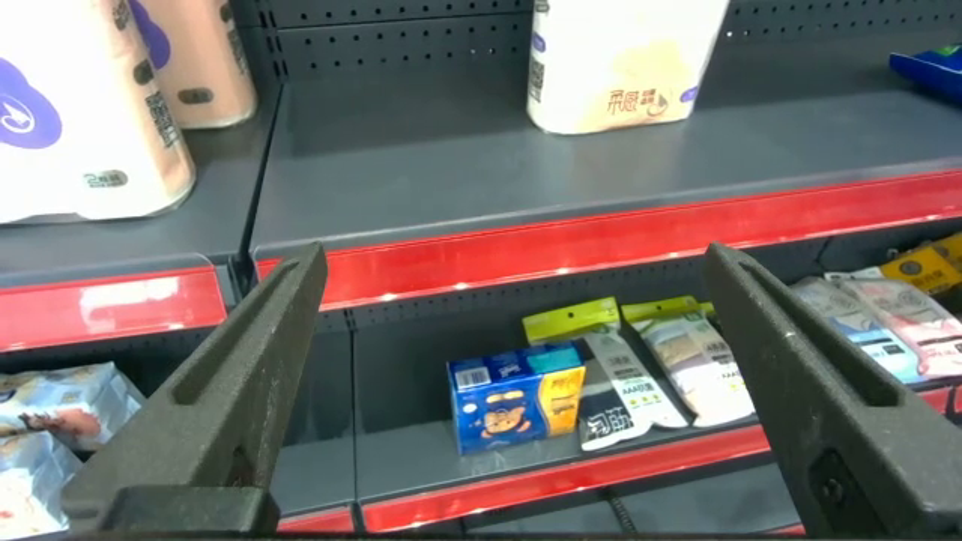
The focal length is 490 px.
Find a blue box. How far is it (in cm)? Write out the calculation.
Position in the image: (516, 388)
Edges: (454, 408), (582, 384)
Size in the image = √((582 − 454)² + (408 − 384)²) = 130 px
Real size ≈ 16.1 cm
Distance = focal length × real size ÷ size in the image = 490 × 16.1 ÷ 130 = 60.7 cm
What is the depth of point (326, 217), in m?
0.350
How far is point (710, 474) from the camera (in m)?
1.021
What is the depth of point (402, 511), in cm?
65.0
